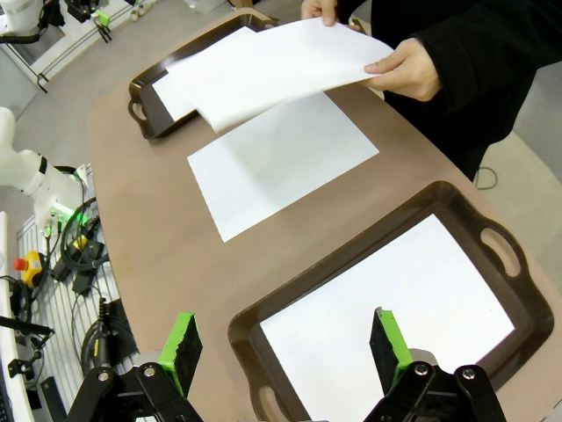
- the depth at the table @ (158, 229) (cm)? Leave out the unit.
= 54.4
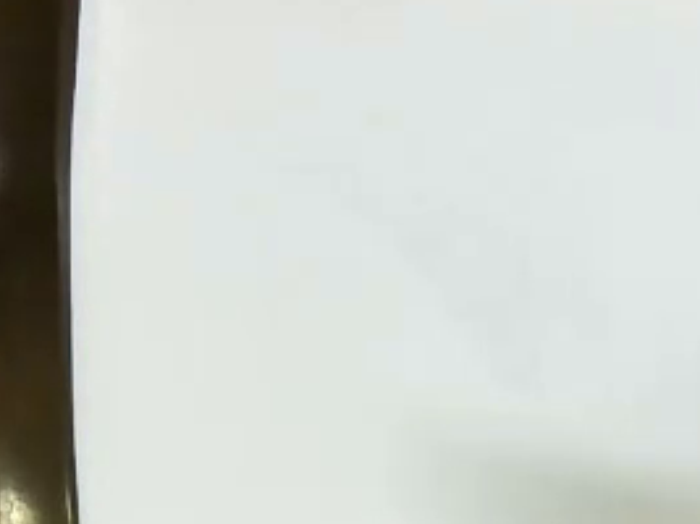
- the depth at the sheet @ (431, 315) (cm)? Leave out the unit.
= 21.8
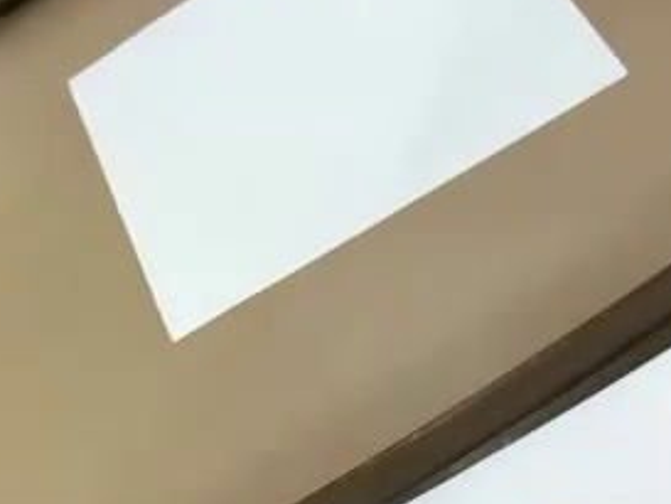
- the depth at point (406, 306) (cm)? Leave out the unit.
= 46.5
